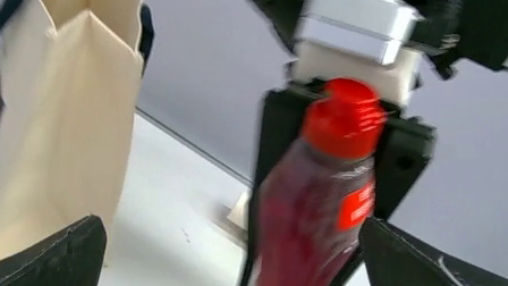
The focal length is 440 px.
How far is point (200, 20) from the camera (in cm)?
71.1
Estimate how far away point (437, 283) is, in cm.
9.6
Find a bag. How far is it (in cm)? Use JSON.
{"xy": [28, 195], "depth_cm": 41.4}
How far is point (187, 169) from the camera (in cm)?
68.7
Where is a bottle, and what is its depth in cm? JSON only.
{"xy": [319, 193], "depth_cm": 19.4}
